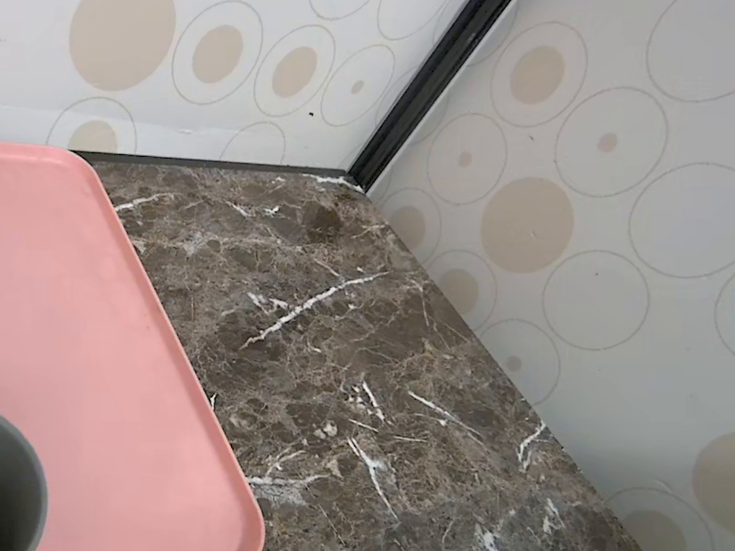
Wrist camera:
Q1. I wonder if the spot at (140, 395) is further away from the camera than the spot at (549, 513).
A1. no

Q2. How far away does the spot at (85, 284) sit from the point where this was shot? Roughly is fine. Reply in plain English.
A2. Relative to the camera, the spot at (85, 284) sits at a depth of 43 cm.

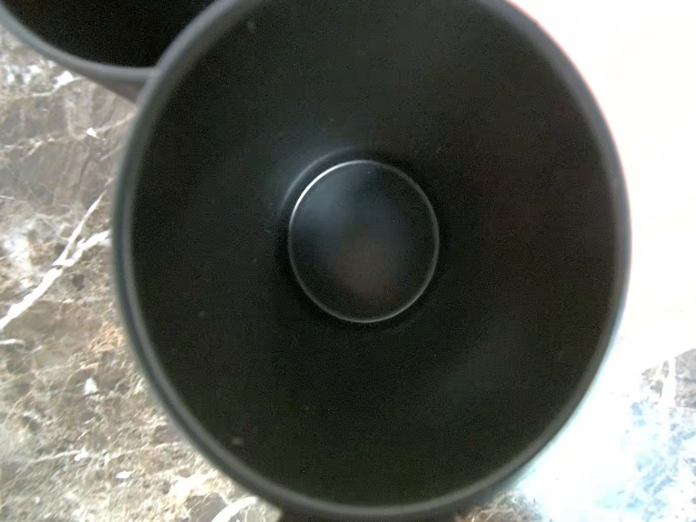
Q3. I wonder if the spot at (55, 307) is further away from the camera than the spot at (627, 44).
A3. yes

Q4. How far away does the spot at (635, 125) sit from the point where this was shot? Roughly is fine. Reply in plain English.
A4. Relative to the camera, the spot at (635, 125) sits at a depth of 14 cm.

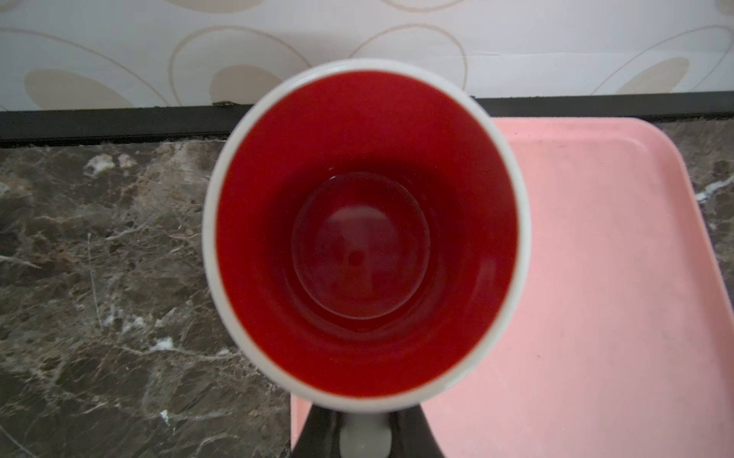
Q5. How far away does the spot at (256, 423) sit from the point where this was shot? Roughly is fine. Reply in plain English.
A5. Relative to the camera, the spot at (256, 423) sits at a depth of 14 cm.

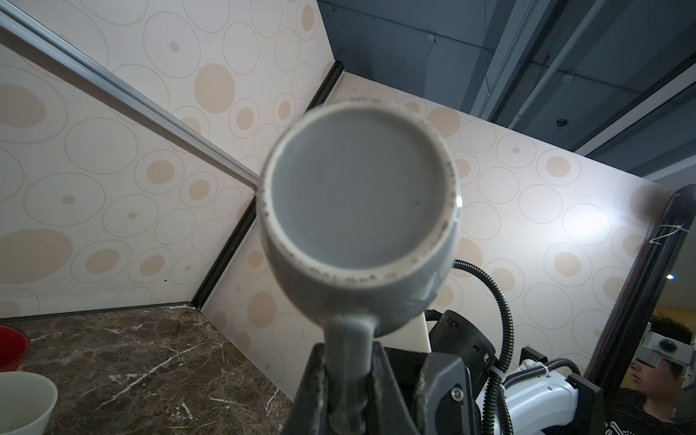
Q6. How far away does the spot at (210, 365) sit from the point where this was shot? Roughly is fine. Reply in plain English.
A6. Relative to the camera, the spot at (210, 365) sits at a depth of 58 cm.

